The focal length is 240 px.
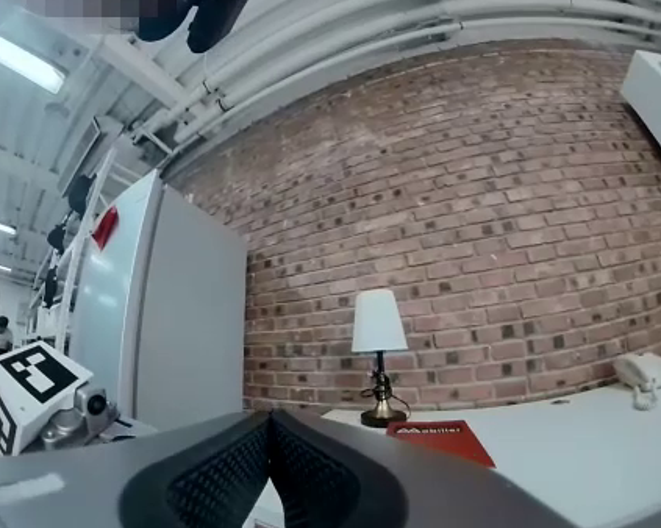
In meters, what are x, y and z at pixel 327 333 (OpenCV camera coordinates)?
(-0.007, 0.268, 0.895)

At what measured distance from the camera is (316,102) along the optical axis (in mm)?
1401

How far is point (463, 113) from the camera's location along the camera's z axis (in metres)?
1.016

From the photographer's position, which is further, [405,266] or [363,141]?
[363,141]

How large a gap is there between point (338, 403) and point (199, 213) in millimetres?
893

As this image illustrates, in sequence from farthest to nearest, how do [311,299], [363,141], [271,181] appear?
[271,181] → [363,141] → [311,299]

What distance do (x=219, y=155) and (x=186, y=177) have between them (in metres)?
0.389

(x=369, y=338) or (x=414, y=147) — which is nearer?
(x=369, y=338)

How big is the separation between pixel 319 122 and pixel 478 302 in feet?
3.992

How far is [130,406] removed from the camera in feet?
1.244

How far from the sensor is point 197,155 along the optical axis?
1.770 metres

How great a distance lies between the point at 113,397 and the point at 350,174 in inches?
48.22

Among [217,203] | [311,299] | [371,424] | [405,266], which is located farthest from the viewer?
[217,203]

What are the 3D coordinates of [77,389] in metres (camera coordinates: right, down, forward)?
(-0.196, 0.095, 0.101)

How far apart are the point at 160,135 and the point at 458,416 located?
96.70 inches

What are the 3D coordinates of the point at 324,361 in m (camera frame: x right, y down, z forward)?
(-0.014, 0.371, 0.859)

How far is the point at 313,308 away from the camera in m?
0.949

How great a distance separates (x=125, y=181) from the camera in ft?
3.275

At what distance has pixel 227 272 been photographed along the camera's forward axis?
0.912m

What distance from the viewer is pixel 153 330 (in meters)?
0.520

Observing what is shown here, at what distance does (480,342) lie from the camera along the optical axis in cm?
71.5

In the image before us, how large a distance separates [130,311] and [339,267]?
757mm

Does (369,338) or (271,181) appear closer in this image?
(369,338)
